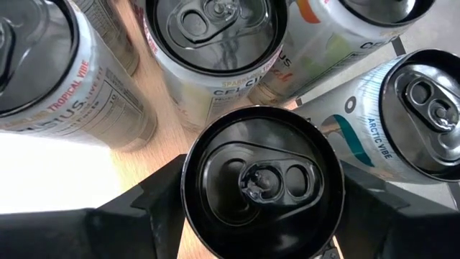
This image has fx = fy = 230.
Quick one: fingertip distance to the can at (262, 180)? No need to be exact. Answer in a sentence. The can at (262, 180) is 3 cm away.
